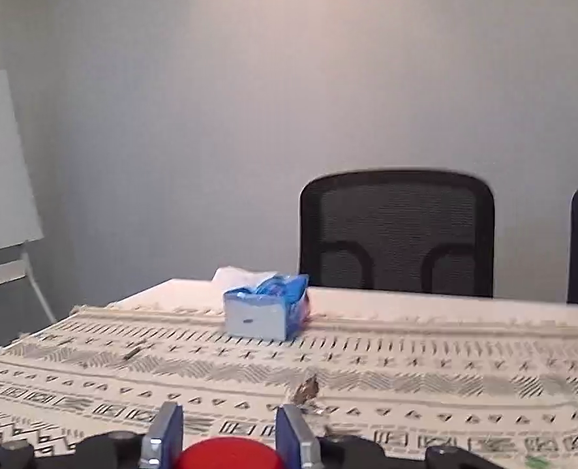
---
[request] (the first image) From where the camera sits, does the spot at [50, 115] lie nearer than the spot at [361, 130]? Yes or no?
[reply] no
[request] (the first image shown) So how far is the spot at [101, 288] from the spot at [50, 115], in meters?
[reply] 0.88
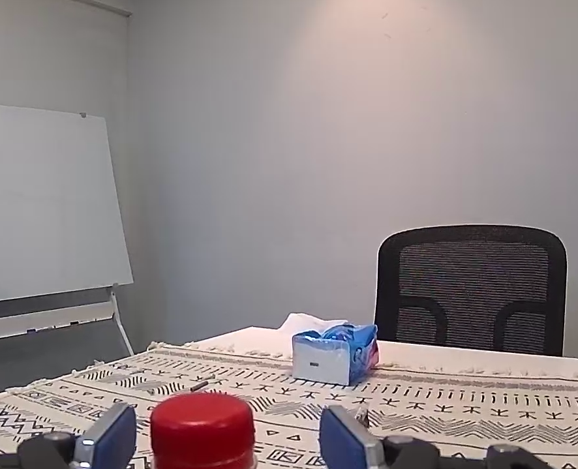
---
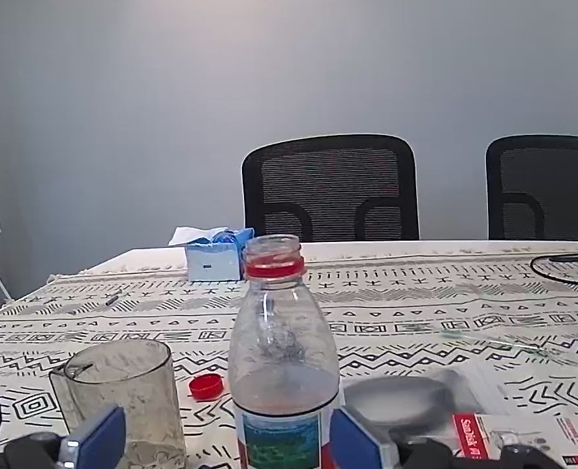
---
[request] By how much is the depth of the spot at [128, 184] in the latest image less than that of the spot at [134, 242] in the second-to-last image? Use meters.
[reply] 0.36
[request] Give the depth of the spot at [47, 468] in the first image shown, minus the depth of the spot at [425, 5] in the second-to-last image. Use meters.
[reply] -1.61
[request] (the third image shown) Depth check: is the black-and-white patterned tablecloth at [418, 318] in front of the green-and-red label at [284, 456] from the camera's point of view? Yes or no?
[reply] no
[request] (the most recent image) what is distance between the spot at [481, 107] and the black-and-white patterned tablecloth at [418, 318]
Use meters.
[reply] 1.33
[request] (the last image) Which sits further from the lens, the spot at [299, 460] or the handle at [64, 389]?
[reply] handle at [64, 389]
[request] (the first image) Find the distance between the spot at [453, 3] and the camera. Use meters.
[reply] 1.51
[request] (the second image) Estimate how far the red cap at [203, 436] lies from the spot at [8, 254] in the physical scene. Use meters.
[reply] 1.92
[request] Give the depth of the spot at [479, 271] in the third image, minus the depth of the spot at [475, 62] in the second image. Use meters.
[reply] -0.82
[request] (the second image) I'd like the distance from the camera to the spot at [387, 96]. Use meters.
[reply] 1.77
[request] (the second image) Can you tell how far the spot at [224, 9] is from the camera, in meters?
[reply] 2.18
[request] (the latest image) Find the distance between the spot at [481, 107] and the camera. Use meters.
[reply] 1.66
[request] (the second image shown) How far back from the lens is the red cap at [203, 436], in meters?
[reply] 0.11
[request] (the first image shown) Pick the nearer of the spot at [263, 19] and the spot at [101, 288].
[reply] spot at [263, 19]
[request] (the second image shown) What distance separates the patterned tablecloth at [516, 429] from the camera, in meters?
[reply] 0.50
